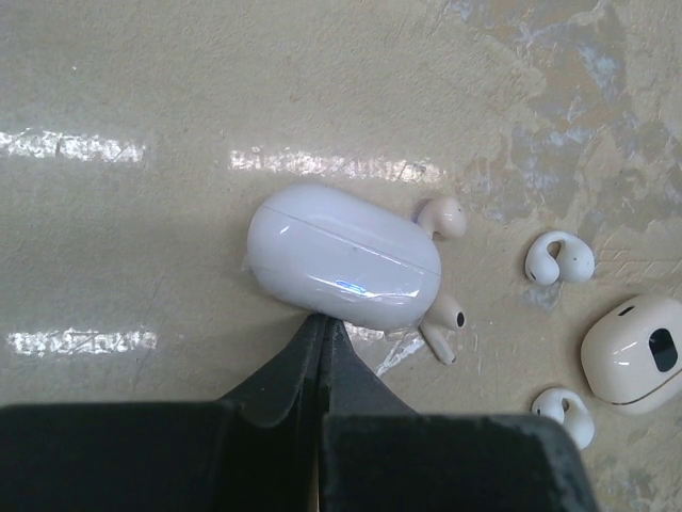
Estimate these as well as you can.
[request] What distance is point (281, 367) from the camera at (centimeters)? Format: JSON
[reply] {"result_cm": 9.6}
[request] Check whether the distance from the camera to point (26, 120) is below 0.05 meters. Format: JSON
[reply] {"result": false}
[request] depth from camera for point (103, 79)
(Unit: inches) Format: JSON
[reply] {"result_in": 5.0}
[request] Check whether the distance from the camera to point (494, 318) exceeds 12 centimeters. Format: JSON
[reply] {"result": true}
